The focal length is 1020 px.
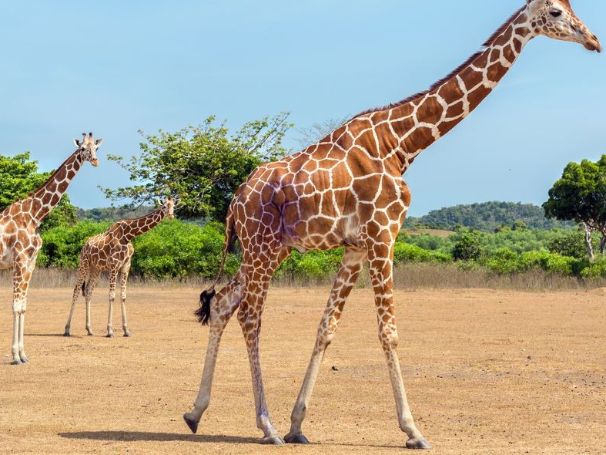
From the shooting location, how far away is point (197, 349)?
58.3 ft

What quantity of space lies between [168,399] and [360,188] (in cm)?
429

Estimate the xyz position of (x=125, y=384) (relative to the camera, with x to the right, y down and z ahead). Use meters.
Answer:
(-2.36, 2.08, 13.54)

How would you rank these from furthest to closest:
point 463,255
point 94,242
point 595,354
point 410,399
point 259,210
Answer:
point 463,255 → point 94,242 → point 595,354 → point 410,399 → point 259,210

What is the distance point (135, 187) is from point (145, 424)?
34.1 m

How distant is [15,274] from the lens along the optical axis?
16.3 metres

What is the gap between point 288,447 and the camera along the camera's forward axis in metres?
9.08

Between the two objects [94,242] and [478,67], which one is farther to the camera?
[94,242]

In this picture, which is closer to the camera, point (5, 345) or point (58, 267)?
point (5, 345)

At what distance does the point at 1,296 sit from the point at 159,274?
7967mm

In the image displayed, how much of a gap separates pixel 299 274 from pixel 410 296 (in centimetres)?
566

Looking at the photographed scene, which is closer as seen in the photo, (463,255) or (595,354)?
(595,354)

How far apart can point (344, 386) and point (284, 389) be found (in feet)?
2.59

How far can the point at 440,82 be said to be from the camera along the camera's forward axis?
1009 centimetres

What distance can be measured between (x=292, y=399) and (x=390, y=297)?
336 cm

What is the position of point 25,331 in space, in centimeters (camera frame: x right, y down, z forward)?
(-587, 219, 2152)

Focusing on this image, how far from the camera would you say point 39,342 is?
19138mm

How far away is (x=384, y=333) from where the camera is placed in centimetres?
925

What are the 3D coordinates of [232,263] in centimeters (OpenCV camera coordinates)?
(-255, 130, 3705)

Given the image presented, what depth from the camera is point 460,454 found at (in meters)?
8.75

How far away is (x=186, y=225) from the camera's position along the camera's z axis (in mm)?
41903

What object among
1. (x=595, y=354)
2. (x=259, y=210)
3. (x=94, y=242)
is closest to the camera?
(x=259, y=210)

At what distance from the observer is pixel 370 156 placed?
31.7ft
